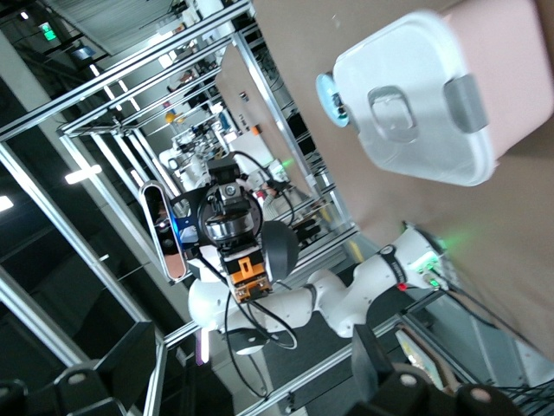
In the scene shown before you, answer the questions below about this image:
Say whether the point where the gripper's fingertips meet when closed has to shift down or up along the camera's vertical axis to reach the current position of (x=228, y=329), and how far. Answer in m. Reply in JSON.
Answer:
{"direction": "down", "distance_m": 0.204}

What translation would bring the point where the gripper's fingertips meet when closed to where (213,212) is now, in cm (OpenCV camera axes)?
(-6.5, -5.6, 22.3)

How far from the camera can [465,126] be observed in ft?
1.330

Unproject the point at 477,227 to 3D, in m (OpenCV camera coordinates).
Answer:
(0.454, 0.042, 0.761)

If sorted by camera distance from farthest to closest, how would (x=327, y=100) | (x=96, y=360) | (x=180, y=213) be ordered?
(x=327, y=100) > (x=180, y=213) > (x=96, y=360)

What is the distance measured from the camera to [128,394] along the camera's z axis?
122mm

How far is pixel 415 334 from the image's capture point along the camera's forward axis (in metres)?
1.824

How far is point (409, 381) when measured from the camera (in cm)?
10.3

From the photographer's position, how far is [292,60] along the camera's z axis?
1.295 metres

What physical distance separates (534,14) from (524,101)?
101mm

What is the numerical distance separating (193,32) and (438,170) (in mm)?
1317

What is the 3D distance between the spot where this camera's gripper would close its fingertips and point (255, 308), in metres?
0.725

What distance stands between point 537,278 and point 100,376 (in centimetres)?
79.8

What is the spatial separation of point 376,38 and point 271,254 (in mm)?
364

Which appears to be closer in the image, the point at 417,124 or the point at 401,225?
the point at 417,124

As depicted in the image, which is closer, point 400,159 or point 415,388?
point 415,388

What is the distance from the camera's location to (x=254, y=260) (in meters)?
0.370

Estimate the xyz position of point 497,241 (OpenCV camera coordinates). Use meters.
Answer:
(0.474, 0.069, 0.721)

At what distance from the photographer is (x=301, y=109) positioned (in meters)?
1.525

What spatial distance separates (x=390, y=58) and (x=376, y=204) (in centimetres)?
88.0

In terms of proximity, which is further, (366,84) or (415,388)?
(366,84)

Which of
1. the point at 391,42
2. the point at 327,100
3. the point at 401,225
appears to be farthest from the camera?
the point at 401,225

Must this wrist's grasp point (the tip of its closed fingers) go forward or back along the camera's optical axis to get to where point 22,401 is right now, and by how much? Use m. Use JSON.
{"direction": "back", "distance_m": 0.064}

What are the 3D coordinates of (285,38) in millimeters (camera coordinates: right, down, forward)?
(23, -635, 1240)

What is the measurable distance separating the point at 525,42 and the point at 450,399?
0.465 metres

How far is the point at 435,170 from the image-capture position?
0.521 m

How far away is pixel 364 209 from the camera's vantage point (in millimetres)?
1456
